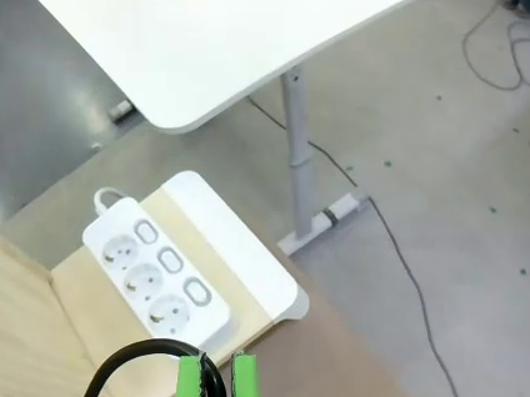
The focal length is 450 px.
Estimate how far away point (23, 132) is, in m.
2.040
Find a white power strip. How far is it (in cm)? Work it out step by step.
Pixel: (171, 298)
Edge pixels: (127, 301), (181, 253)
Apparent size = √((181 − 127)² + (301 − 253)²) = 72 px
Physical size ≈ 6.6 cm
Depth = focal length × physical size ÷ apparent size = 450 × 6.6 ÷ 72 = 41.2 cm
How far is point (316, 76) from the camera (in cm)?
173.3
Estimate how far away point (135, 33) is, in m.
0.731
